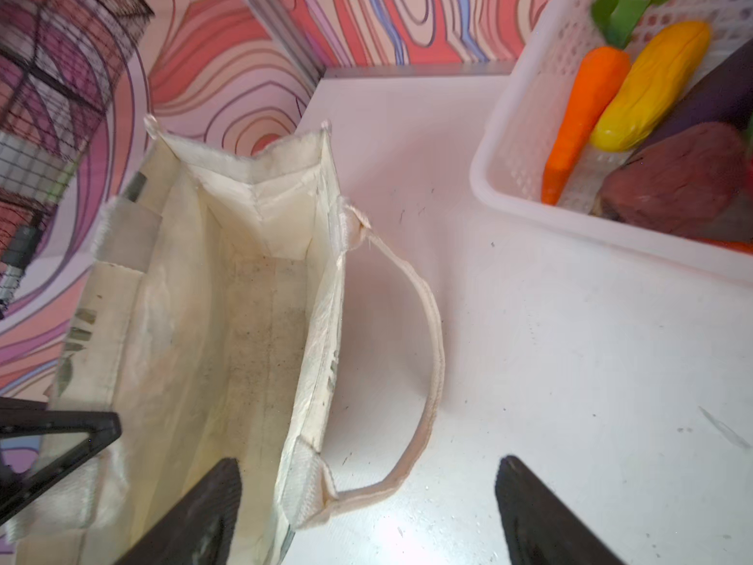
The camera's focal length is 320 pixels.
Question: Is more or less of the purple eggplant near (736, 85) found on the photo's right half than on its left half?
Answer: More.

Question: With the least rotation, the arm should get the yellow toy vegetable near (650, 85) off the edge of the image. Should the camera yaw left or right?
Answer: Left.

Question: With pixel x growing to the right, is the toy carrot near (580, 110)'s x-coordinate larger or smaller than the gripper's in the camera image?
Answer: Larger.

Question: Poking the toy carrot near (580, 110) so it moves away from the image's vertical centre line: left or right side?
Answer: Left.

